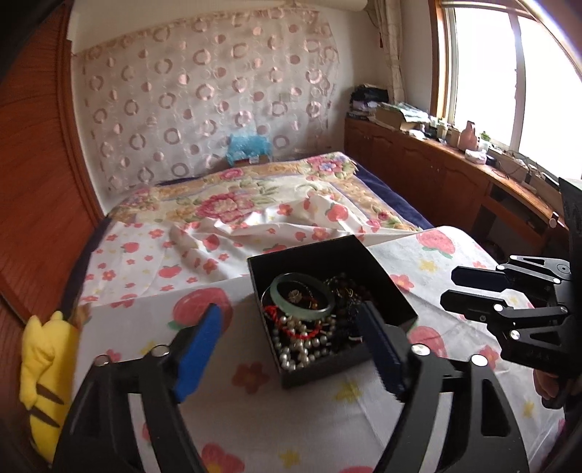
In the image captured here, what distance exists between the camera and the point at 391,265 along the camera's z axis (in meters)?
0.293

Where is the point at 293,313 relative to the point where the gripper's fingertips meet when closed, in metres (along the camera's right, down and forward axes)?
(0.002, 0.027, 0.076)

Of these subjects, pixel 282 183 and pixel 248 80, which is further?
pixel 248 80

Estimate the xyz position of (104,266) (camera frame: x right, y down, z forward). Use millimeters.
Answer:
(-642, 65, 570)

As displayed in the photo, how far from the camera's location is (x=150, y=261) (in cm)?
66.5

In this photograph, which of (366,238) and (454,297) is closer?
(454,297)

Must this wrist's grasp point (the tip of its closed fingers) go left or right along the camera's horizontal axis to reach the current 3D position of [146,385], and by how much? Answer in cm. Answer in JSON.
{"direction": "left", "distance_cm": 4.6}

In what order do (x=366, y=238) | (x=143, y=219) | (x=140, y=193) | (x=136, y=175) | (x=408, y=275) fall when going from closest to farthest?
(x=408, y=275) < (x=366, y=238) < (x=143, y=219) < (x=140, y=193) < (x=136, y=175)

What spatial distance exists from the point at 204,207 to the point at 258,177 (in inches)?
14.20

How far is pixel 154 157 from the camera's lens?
154.3 cm

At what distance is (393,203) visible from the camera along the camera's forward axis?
38.40 inches

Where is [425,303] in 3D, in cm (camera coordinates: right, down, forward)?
(17.0, 7.1, 23.9)

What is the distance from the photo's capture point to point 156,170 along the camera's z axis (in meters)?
1.622

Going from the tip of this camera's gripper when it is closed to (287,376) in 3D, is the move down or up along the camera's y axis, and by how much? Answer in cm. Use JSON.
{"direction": "down", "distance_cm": 6.0}

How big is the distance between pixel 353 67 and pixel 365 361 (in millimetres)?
2365

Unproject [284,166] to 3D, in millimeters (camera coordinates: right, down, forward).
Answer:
(-36, -470, 1247)

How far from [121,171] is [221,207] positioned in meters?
1.374

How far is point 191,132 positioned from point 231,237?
136.3 centimetres

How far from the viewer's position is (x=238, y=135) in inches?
68.53

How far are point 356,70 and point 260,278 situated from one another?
7.580ft

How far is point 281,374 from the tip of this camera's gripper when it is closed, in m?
0.055

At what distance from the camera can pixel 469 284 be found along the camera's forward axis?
0.482 ft

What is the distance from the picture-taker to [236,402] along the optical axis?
0.163 meters

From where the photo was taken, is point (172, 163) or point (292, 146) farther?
point (292, 146)

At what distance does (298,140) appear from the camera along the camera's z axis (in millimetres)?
1887

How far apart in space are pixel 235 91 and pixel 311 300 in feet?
6.206

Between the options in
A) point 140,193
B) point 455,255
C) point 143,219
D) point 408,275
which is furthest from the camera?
point 140,193
